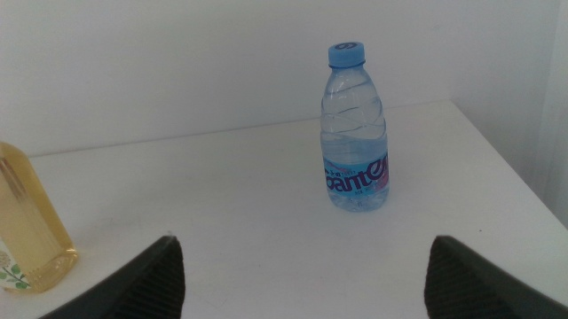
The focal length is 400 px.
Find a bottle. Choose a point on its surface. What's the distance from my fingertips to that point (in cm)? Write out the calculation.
Where the fingertips would meet: at (302, 269), depth ≈ 11.9 cm
Bottle: at (351, 120), depth ≈ 36.7 cm
Forward = object depth - fingertip depth = 36.7 - 11.9 = 24.8 cm
Right of the fingertips ≈ 6.0 cm
Down from the fingertips ≈ -7.0 cm
Distance = sqrt(forward^2 + right^2 + down^2) = sqrt(24.8^2 + 6.0^2 + (-7.0)^2) = 26.5 cm
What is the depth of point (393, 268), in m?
0.340
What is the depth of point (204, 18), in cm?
56.4
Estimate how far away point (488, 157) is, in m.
0.468
